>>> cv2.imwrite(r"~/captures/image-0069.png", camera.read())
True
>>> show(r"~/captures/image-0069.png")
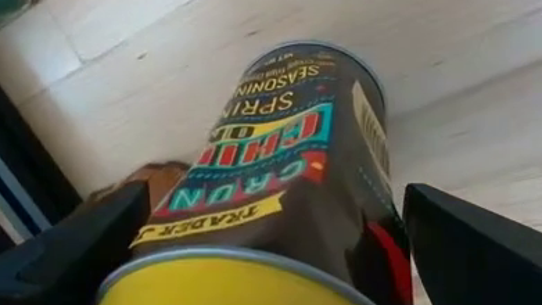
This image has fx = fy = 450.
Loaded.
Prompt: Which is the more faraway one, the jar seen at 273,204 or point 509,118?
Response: Point 509,118

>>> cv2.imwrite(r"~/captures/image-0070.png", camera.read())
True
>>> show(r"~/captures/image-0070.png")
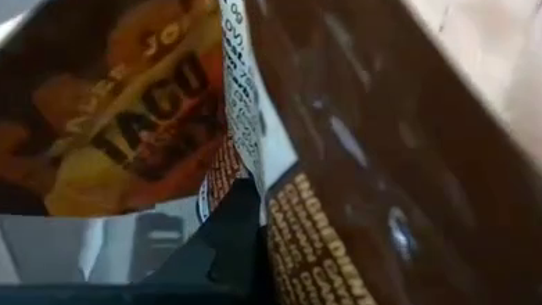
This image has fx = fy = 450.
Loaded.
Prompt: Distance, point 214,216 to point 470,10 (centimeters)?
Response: 17.1 cm

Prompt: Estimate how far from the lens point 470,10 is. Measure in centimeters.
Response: 20.3 cm

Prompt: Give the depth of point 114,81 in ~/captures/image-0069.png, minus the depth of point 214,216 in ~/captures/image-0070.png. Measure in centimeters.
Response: 7.3 cm

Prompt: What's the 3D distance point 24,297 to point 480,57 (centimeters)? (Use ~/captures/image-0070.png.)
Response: 20.6 cm

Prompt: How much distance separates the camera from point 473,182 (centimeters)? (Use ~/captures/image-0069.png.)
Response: 15.2 cm

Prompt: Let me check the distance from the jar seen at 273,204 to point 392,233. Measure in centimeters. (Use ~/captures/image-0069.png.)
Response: 2.8 cm

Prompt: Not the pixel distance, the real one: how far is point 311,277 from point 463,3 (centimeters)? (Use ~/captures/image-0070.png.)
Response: 17.5 cm

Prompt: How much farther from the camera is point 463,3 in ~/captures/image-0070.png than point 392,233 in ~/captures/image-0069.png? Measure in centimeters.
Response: 11.6 cm

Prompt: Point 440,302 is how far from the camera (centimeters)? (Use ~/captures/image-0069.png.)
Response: 9.6 cm

